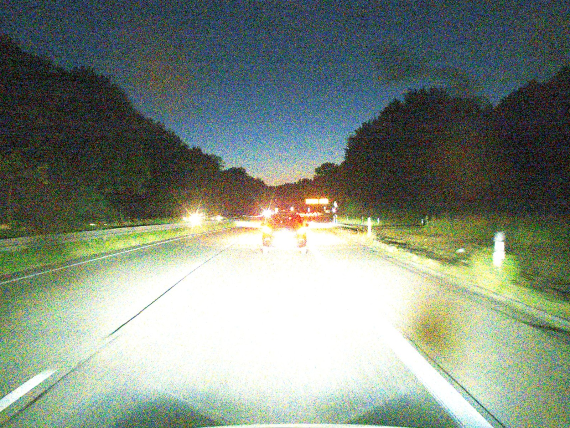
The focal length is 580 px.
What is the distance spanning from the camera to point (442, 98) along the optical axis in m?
77.0

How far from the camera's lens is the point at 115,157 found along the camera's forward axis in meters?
73.8

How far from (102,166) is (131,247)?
170 feet

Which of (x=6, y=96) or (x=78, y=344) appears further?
(x=6, y=96)

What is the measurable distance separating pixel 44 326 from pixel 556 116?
8337 centimetres

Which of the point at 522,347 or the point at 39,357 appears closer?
the point at 39,357

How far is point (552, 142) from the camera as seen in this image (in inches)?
2288

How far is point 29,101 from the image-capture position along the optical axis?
51.0 m

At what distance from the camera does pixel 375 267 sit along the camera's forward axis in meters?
17.0

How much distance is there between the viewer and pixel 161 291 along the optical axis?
11.2 m

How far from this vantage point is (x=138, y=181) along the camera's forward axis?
3063 inches

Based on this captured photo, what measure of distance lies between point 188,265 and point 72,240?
4884mm

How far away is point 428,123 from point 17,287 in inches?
2630

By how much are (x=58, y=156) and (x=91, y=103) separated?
58.2 feet

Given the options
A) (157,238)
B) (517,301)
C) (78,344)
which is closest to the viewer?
(78,344)

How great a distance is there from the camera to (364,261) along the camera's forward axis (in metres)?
19.1

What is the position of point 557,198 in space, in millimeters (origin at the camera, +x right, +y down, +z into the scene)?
(25548, -1367, 54035)

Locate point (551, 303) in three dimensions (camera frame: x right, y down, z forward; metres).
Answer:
(4.39, 1.40, 9.52)

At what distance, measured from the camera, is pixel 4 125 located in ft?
164

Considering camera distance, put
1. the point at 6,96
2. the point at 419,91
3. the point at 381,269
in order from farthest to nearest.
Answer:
the point at 419,91, the point at 6,96, the point at 381,269

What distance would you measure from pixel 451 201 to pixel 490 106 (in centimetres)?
1760

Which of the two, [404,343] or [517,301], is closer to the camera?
[404,343]

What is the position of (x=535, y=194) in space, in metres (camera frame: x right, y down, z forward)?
(24.80, -1.85, 57.08)
